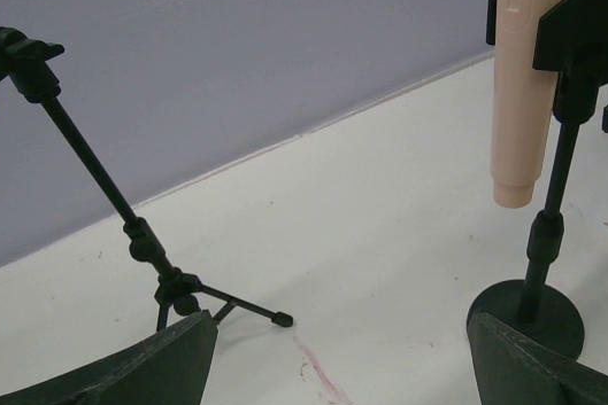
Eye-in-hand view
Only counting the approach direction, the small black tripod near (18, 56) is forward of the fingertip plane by 17 centimetres.
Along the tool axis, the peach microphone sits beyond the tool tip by 14 centimetres.
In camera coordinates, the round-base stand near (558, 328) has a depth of 43 centimetres.
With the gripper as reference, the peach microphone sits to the right.
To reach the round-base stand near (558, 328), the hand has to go right.
